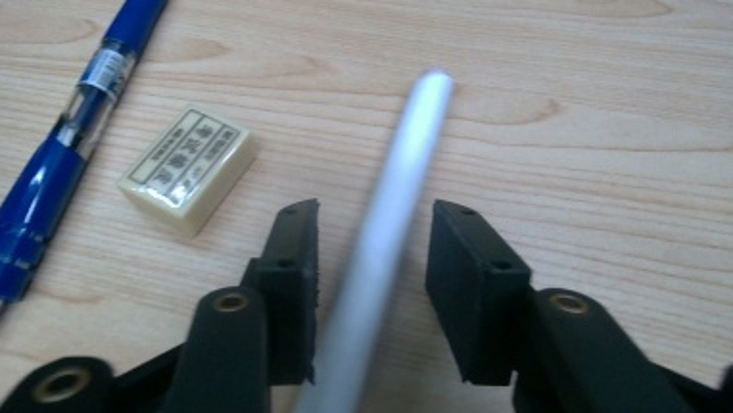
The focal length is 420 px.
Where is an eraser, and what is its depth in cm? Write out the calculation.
Position in the image: (189, 168)
Endpoints: (157, 209), (223, 122)
Size in the image = √((223 - 157)² + (209 - 122)²) = 109 px
True size ≈ 3.0 cm
Distance = focal length · true size / size in the image = 420 · 3.0 / 109 = 11.6 cm
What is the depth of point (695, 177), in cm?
12.8
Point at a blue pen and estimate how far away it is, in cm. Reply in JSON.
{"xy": [50, 162], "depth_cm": 11.4}
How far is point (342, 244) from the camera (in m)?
0.115
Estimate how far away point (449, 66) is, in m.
0.147
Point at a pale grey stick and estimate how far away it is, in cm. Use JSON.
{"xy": [388, 227], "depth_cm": 11.2}
